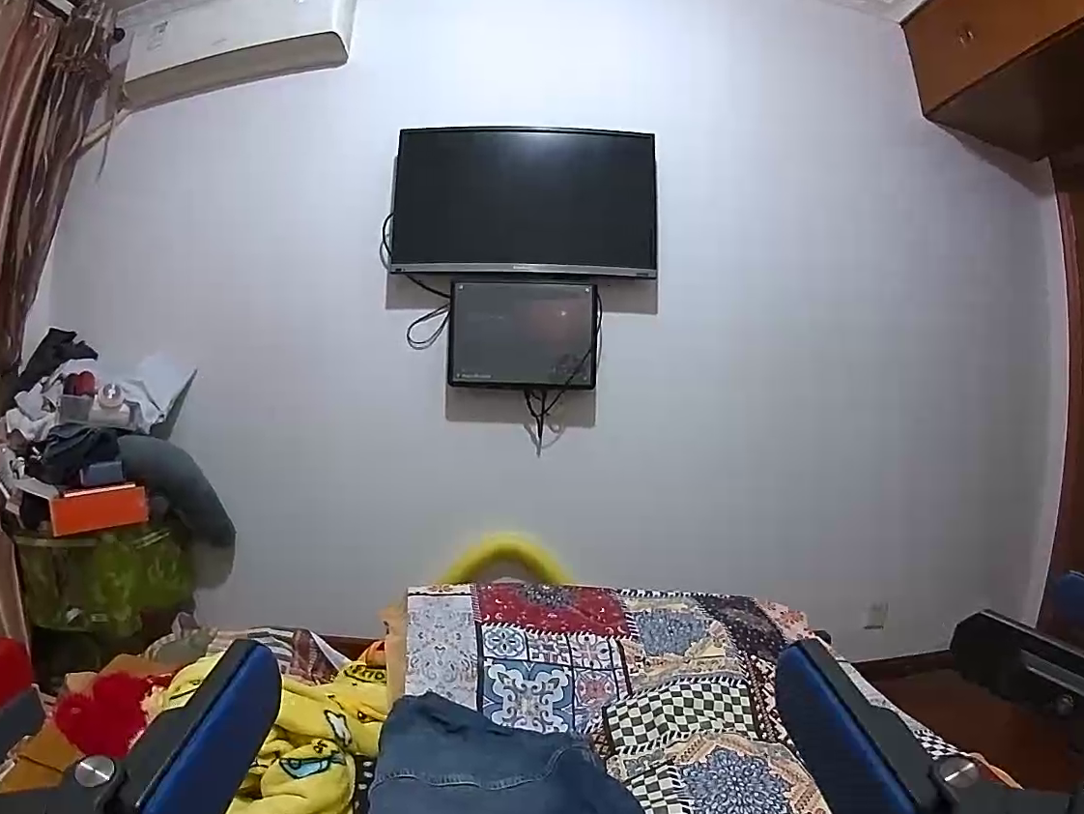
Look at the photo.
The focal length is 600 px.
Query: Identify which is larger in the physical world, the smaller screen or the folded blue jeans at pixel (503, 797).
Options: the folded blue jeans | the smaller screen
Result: the smaller screen
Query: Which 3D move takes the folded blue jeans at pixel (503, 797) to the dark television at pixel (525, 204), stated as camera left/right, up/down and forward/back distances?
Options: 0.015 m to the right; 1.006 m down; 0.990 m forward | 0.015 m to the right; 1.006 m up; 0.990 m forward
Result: 0.015 m to the right; 1.006 m up; 0.990 m forward
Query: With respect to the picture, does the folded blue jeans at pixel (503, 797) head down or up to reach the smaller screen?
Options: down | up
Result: up
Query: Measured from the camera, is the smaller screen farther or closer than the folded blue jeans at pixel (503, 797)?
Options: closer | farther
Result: farther
